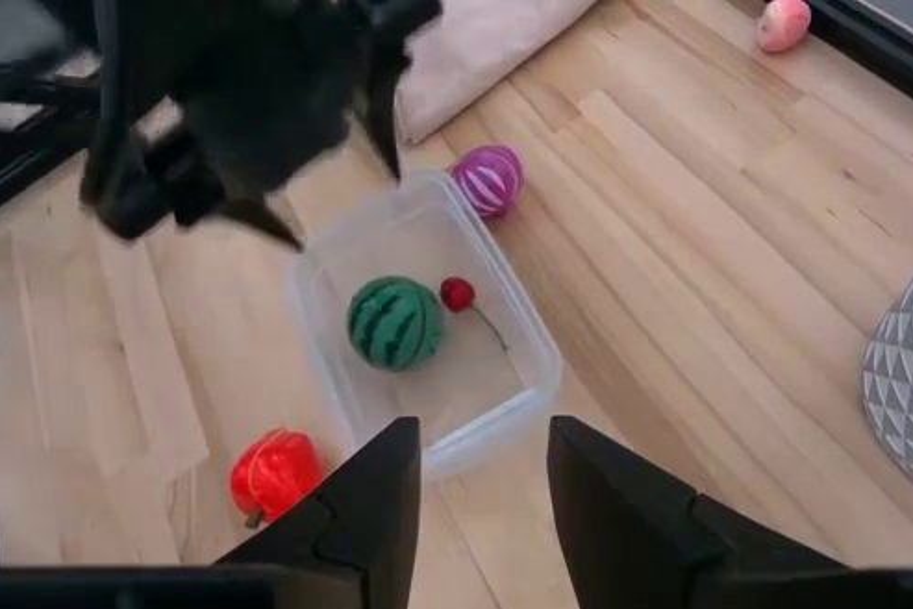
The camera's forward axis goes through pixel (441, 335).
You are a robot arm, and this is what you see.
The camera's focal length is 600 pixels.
Suppose the camera sits at the origin with axes x right, y down, z forward. Where, in centimetres, is the melon ball? Answer: (-2.6, -1.0, 37.1)
